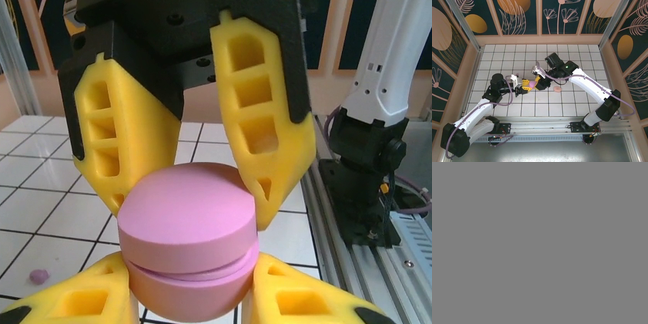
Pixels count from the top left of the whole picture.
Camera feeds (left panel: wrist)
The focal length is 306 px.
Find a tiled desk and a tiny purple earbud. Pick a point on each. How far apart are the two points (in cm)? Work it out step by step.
Tiled desk: at (9, 209), depth ≈ 50.1 cm
Tiny purple earbud: at (37, 275), depth ≈ 37.5 cm
Gap across the image ≈ 12.5 cm
Depth gap = 50.1 − 37.5 = 12.6 cm
Distance = √(gap across the image² + depth gap²) = √(12.5² + 12.6²) = 17.7 cm
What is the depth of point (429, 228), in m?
0.428
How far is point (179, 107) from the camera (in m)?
0.158
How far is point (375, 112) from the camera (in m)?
0.370
